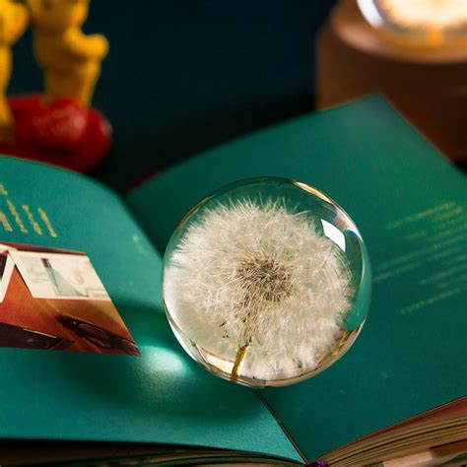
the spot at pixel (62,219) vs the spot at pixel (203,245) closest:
the spot at pixel (203,245)
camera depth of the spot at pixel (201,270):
41 centimetres
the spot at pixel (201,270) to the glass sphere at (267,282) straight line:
2 centimetres
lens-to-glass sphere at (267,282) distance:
40 centimetres
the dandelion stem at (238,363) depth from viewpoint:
41 centimetres
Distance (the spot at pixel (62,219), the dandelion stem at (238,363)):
11 centimetres
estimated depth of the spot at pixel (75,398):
40 centimetres
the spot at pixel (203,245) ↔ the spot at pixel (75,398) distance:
7 centimetres
